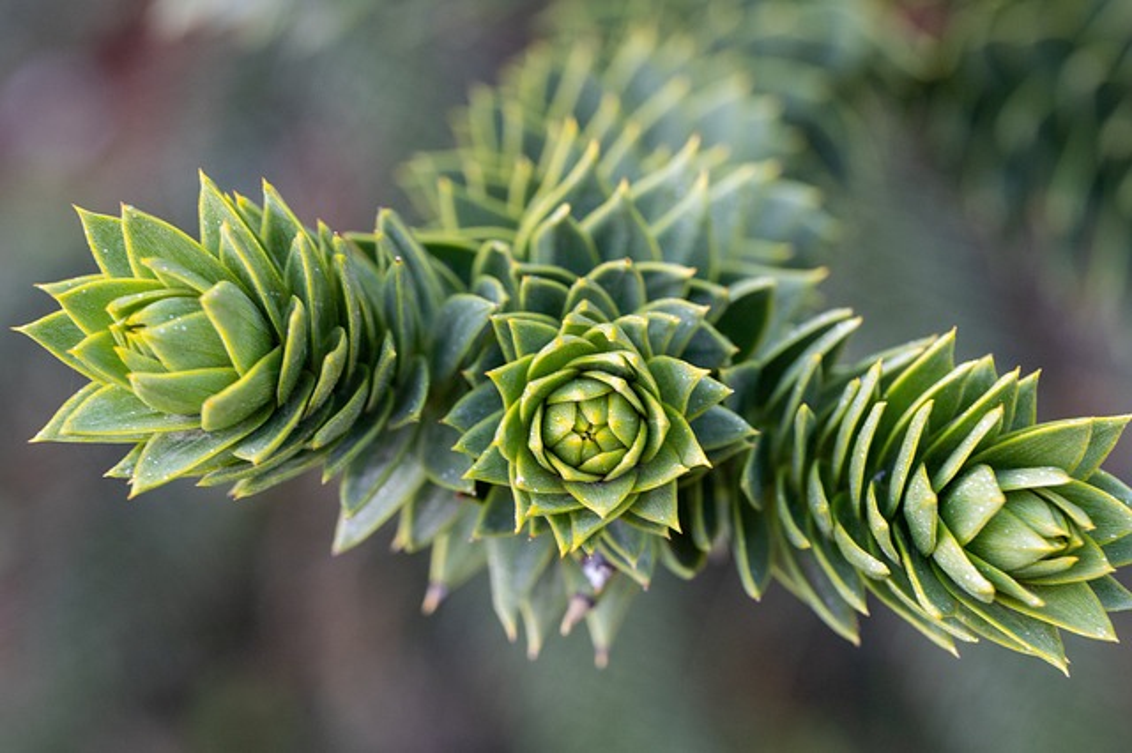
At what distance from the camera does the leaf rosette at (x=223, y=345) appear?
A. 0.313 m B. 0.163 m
A
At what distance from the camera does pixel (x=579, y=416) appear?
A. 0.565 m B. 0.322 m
B
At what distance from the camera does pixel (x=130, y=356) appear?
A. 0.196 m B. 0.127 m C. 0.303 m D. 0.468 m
C
